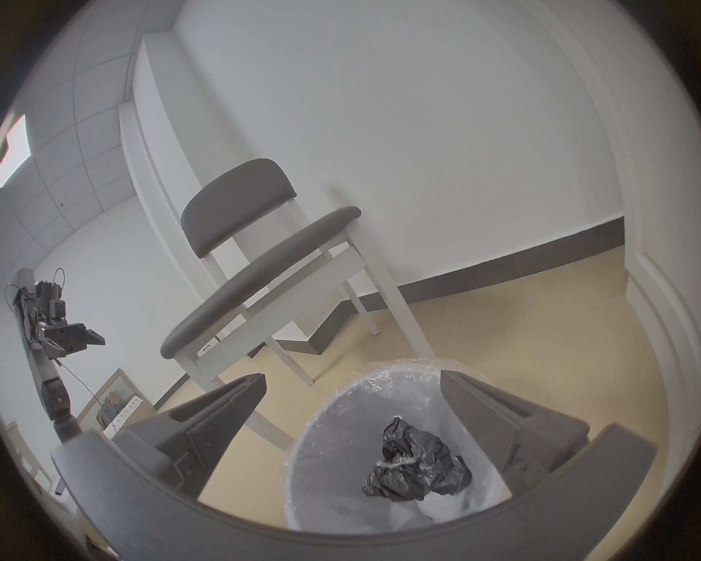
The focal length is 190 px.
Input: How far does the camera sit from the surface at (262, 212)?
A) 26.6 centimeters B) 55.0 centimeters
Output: B
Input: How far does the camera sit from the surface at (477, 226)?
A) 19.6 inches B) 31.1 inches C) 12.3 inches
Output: A
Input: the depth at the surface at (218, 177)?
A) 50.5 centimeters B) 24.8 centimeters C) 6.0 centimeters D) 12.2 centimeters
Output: A
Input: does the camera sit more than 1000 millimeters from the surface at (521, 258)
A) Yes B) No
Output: B
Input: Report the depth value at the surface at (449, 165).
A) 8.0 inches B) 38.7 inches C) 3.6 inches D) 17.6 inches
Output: D
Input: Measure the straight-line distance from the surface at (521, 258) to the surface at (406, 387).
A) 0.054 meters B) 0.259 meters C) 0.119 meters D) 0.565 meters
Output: D
